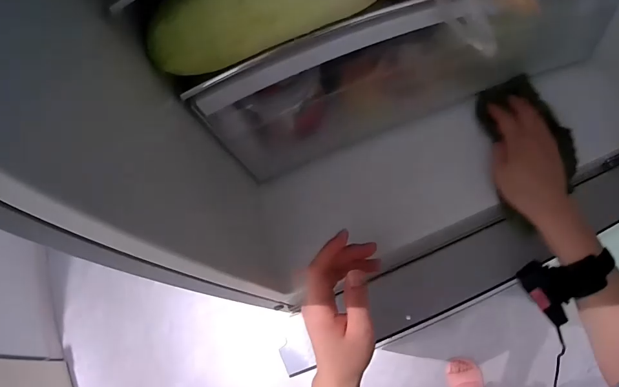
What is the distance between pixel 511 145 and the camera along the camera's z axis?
357 mm

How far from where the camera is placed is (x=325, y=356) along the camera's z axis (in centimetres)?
32.2

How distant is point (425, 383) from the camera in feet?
3.779

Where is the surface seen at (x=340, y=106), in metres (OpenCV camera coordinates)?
(0.030, -0.091, 0.410)

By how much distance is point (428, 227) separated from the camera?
1.350 feet

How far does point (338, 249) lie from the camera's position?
0.322 meters

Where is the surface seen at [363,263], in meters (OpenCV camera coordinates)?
(0.046, 0.061, 0.341)

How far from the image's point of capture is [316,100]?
0.394 m

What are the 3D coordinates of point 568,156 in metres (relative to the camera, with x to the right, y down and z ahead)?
(0.279, -0.046, 0.368)

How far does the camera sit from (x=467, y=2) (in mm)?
242

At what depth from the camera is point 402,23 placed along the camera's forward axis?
28.4cm

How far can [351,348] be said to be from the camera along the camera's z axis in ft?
1.023
